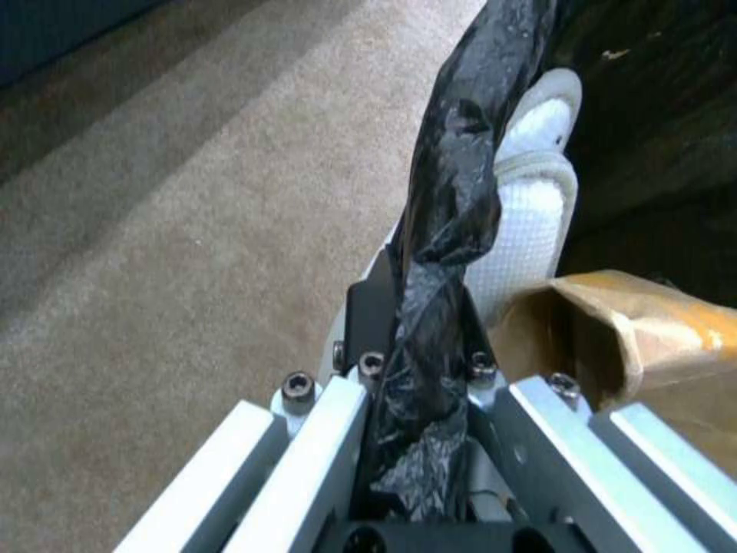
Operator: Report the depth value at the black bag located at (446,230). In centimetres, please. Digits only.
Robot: 9.6
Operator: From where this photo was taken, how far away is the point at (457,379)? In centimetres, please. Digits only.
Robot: 9.5
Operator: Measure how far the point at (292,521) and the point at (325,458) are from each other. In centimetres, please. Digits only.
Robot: 1.2
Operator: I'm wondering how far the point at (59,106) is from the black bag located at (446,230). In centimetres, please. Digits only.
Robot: 62.2
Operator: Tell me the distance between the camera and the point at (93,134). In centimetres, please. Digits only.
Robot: 50.4
